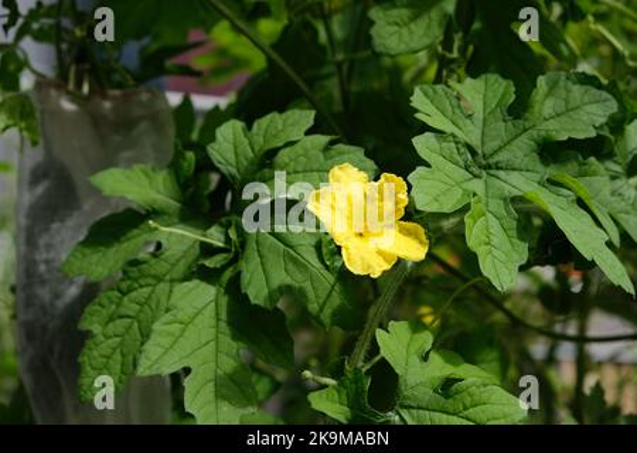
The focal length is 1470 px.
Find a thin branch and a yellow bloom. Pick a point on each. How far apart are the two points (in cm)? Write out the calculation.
Thin branch: pixel (187, 234), depth ≈ 62.1 cm
Yellow bloom: pixel (368, 220), depth ≈ 54.9 cm
Offset across the image ≈ 7.4 cm
Depth offset = 62.1 − 54.9 = 7.2 cm
Total distance = √(offset across the image² + depth offset²) = √(7.4² + 7.2²) = 10.3 cm
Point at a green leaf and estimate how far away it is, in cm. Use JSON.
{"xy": [508, 167], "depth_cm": 59.1}
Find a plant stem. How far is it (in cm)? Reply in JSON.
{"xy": [378, 313], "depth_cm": 56.8}
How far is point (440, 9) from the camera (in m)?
0.649
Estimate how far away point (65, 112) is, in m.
0.696
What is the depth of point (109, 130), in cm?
70.5
